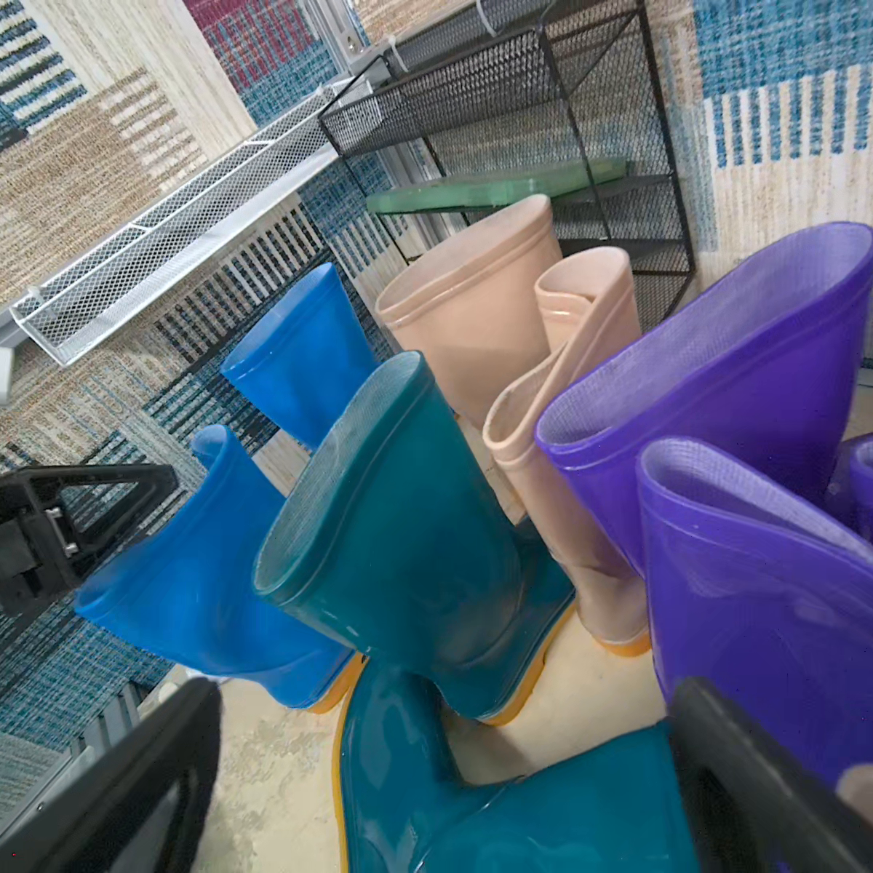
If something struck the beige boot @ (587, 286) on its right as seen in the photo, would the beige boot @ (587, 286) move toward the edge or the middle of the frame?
the middle
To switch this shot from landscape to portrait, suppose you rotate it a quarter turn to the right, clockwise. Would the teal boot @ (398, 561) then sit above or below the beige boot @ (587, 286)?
above
